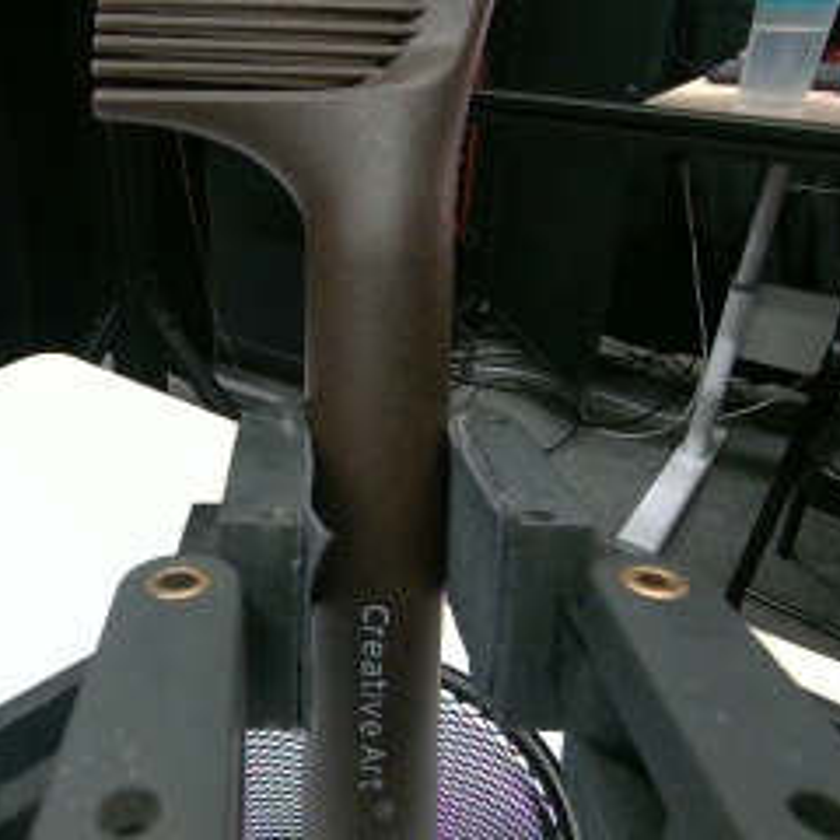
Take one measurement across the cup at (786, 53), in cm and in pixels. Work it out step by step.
True size ~ 7.5 cm
Edge pixels: (750, 46), (818, 61)
Size in the image = sqrt((818 - 750)**2 + (61 - 46)**2) = 70 px
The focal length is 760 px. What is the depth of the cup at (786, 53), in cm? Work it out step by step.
Distance = focal length * true size / size in the image = 760 * 7.5 / 70 = 81.4 cm
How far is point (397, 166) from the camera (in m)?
0.073
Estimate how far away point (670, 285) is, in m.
1.598
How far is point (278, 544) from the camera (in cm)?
6.7
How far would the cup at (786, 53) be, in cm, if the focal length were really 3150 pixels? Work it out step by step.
Distance = focal length * true size / size in the image = 3150 * 7.5 / 70 = 337.5 cm
